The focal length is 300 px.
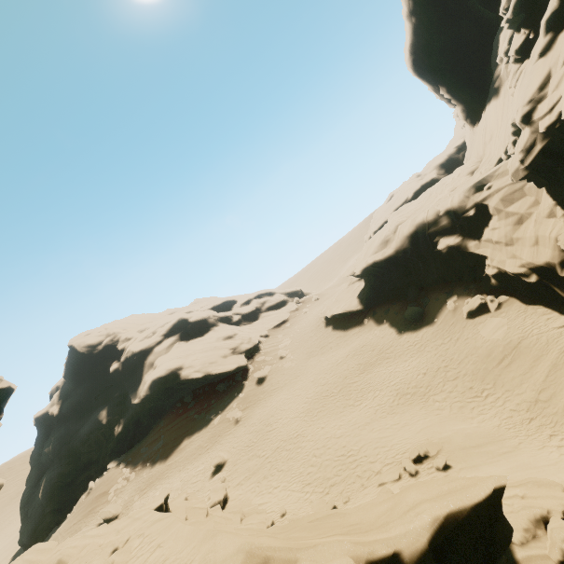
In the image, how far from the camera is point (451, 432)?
1362 cm

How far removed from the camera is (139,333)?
50.1m

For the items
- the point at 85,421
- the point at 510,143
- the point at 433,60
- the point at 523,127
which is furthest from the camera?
the point at 85,421

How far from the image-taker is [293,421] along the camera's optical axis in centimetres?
2249

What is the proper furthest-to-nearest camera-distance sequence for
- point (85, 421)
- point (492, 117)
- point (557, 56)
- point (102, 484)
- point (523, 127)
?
point (85, 421)
point (102, 484)
point (492, 117)
point (523, 127)
point (557, 56)

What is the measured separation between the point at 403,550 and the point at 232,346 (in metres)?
36.0

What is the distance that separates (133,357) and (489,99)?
51.1m

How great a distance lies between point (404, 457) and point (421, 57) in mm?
33682

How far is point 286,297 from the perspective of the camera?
2252 inches

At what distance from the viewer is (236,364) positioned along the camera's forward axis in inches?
1422

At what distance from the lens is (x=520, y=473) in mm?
10340

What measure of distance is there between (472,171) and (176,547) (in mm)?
29117

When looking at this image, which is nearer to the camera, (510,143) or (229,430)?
(510,143)

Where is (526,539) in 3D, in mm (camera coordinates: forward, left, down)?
(7666, -6352, 6704)

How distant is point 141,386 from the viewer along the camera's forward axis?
40511mm

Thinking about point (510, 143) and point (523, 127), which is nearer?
point (523, 127)

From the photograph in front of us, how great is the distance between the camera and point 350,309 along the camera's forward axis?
32970 millimetres

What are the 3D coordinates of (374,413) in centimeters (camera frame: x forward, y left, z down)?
(1846, -574, 820)

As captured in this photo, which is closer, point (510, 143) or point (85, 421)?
point (510, 143)

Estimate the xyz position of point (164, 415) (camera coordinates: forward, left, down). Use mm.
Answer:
(38395, 15067, 17171)

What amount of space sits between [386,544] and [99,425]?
47418 millimetres

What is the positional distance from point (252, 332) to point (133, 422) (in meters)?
20.0

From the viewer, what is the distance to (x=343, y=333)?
32.6 m
